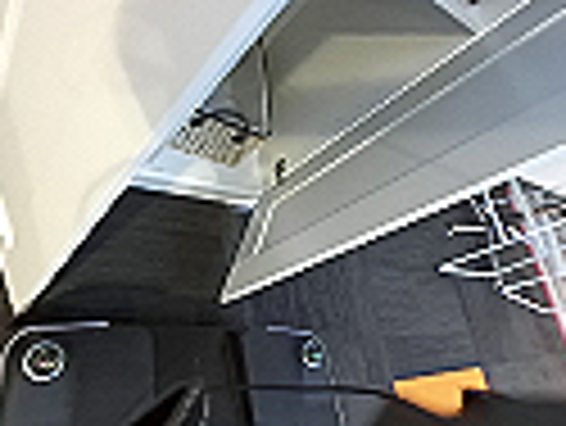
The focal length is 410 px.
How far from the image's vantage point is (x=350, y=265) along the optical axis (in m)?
1.530

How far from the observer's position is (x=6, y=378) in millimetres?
529

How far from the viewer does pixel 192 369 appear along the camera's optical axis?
2.462ft

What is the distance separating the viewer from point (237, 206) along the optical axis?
1.291 metres

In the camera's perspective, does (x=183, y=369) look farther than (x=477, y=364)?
No

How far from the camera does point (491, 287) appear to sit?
2155 millimetres

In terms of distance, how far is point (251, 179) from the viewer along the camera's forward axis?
4.086 feet

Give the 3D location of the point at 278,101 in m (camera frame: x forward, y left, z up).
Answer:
(1.211, 0.015, 0.327)

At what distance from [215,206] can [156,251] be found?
10.12 inches

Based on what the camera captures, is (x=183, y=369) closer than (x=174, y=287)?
Yes

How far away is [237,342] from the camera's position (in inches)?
32.18

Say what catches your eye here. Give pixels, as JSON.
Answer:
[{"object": "open wardrobe doors", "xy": [88, 147]}, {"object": "white wire rack", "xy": [550, 242]}]

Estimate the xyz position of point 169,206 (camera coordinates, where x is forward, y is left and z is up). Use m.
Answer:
(1.135, 0.322, 0.019)

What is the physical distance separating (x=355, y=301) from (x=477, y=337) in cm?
78.4

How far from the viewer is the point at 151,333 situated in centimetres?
71.4

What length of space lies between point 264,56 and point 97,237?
0.744 m

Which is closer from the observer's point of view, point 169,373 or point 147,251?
point 169,373

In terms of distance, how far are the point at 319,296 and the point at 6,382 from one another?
0.973 m
